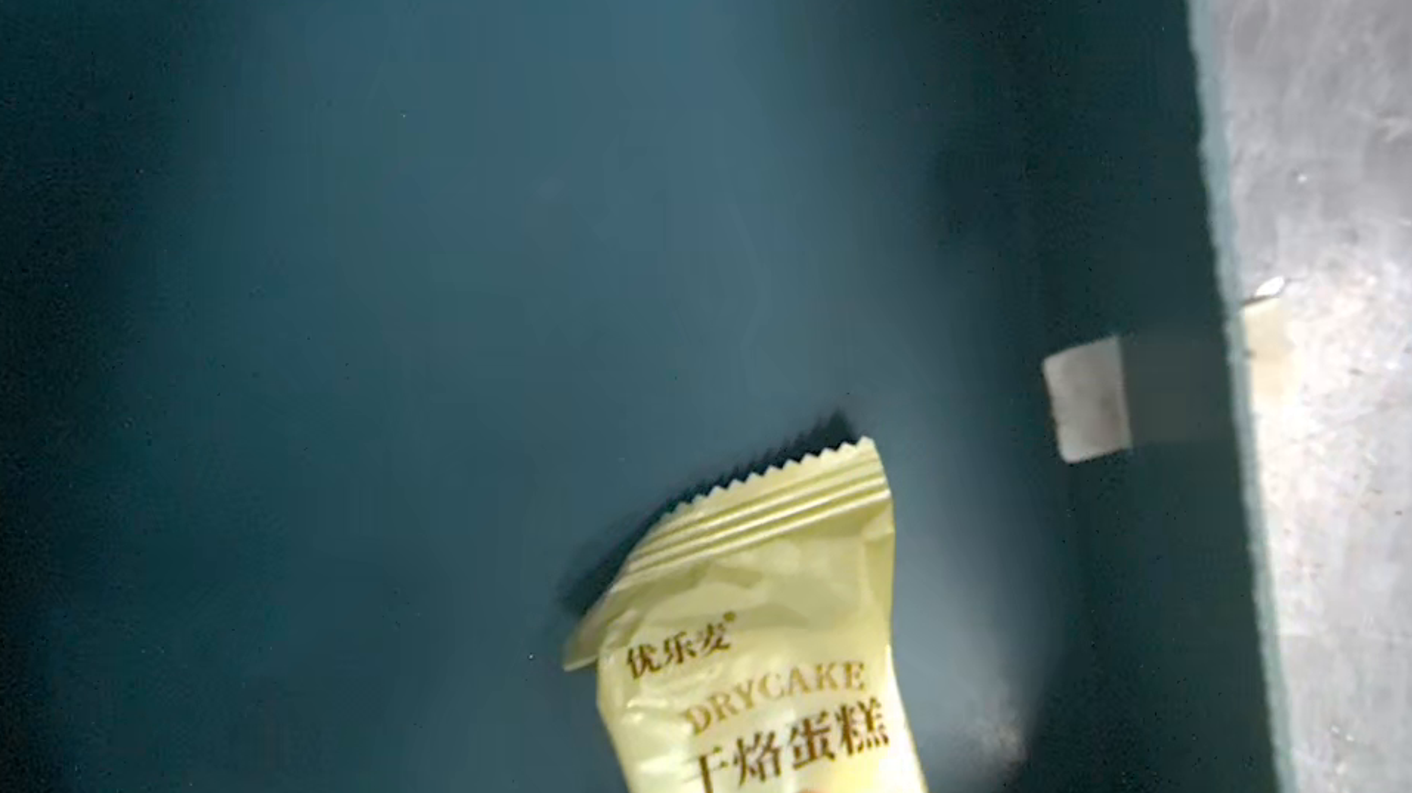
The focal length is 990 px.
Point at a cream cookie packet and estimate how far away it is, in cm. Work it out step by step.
Location: (787, 767)
Endpoints: (628, 791), (905, 711)
Size in pixels = sqrt((905 - 628)^2 + (791 - 711)^2) = 288 px
Actual size ≈ 4.3 cm
Depth = focal length * actual size / size in pixels = 990 * 4.3 / 288 = 14.8 cm
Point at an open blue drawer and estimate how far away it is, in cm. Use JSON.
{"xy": [207, 186], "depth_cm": 14.7}
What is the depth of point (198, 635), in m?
0.155
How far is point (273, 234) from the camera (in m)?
0.148
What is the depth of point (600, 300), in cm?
15.4
